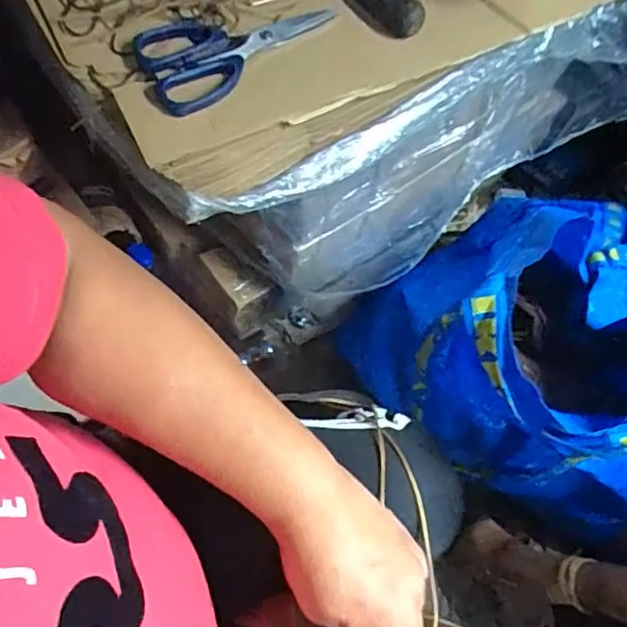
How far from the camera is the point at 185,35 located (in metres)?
0.521

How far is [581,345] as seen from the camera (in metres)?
0.865

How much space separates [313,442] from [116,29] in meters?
0.387

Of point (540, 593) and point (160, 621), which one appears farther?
point (540, 593)

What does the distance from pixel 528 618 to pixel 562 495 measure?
14.4cm

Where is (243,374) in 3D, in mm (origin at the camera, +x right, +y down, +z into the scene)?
(-41, 36, 345)

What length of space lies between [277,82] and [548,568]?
0.575 m

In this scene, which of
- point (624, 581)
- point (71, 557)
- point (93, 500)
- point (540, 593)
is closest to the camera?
point (71, 557)

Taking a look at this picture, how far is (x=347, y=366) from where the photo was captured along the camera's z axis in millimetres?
953

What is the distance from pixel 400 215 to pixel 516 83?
171mm

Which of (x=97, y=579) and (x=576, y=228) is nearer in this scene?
(x=97, y=579)

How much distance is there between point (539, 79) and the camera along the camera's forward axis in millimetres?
638

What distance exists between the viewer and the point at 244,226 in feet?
2.221

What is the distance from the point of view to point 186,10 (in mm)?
529

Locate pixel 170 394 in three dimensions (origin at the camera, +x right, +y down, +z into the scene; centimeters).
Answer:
(-7.8, 4.4, 31.6)

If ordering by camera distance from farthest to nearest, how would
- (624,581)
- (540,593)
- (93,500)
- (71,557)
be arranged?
1. (540,593)
2. (624,581)
3. (93,500)
4. (71,557)

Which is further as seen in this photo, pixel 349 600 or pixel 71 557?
pixel 349 600

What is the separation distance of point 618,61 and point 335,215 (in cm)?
35.4

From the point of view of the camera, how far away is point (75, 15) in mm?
517

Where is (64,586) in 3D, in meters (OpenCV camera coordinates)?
(-0.087, 0.095, 0.196)

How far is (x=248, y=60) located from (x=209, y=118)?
6.1 centimetres

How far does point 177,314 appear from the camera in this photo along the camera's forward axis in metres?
0.327

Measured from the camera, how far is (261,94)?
1.632ft
